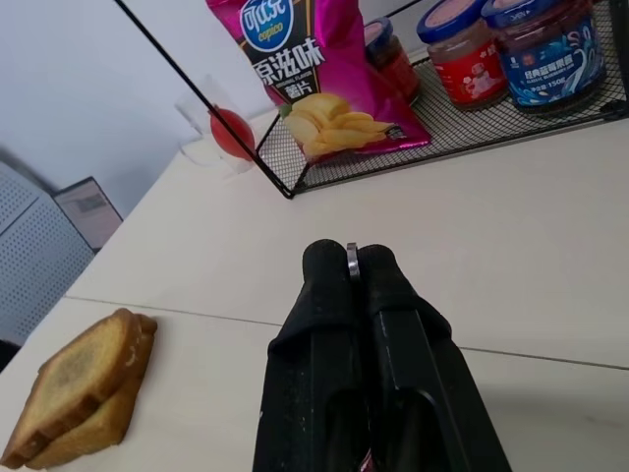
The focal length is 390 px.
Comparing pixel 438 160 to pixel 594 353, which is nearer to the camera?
pixel 594 353

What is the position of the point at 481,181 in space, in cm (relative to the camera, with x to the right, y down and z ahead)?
(12.2, -4.0, 27.6)

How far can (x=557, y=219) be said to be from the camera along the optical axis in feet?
0.73

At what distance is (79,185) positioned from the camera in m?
0.99

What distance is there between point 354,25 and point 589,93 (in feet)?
0.57

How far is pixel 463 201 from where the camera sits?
0.27 meters

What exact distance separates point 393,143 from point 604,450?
265 millimetres

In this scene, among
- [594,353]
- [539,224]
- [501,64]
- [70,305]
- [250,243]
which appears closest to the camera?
[594,353]

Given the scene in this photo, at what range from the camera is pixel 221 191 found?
0.56 meters

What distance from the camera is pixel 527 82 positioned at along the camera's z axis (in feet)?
0.84

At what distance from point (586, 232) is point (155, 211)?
0.63 metres

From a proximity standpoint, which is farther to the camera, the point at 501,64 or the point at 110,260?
the point at 110,260

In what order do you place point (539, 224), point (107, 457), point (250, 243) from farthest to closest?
point (250, 243) → point (107, 457) → point (539, 224)

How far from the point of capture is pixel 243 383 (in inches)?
11.09

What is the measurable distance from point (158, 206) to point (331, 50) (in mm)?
498

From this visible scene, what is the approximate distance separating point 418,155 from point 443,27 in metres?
0.10

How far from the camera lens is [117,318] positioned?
0.40 m

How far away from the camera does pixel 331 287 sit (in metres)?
0.08

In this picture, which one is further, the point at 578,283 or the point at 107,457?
the point at 107,457

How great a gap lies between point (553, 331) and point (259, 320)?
0.683 ft

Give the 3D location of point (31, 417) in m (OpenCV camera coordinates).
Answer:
(-0.257, 0.166, 0.353)

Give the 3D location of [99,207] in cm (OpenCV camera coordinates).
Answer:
(-55.2, -7.7, 100.5)

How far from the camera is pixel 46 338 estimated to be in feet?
1.90
